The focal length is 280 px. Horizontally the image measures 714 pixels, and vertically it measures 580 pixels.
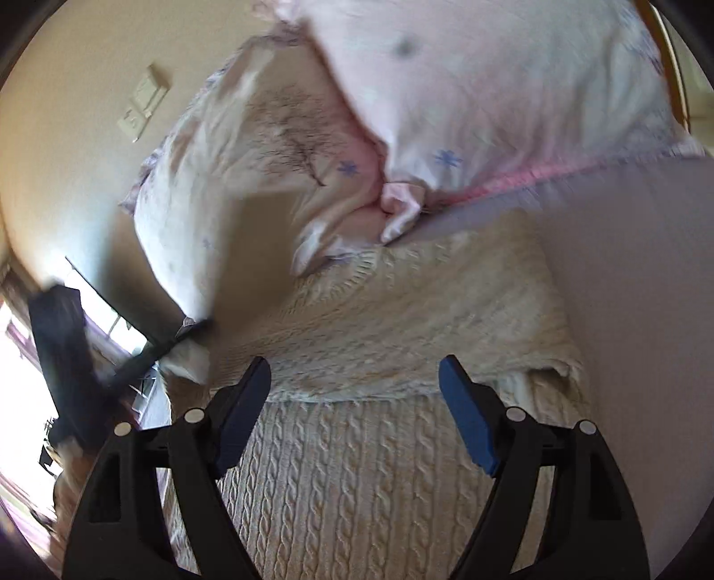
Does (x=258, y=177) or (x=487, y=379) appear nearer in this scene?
(x=487, y=379)

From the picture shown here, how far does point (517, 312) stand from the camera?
0.560ft

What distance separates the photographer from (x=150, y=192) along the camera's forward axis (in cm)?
37.2

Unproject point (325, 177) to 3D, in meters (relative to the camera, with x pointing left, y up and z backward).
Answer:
(0.037, 0.141, -0.315)

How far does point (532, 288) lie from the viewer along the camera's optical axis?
0.572 feet

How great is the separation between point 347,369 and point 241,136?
1.006ft

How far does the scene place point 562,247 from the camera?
180mm

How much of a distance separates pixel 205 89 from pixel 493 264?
0.447m

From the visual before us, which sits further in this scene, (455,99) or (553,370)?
(455,99)

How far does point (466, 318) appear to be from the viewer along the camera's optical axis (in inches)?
7.75

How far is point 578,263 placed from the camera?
0.532 feet

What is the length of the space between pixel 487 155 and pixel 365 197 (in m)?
0.156

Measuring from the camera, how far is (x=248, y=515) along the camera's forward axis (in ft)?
0.543

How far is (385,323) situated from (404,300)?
0.027 metres

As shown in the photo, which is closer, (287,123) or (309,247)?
(287,123)

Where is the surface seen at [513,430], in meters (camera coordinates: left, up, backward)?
(-0.045, -0.040, -0.062)

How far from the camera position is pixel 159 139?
1.272ft
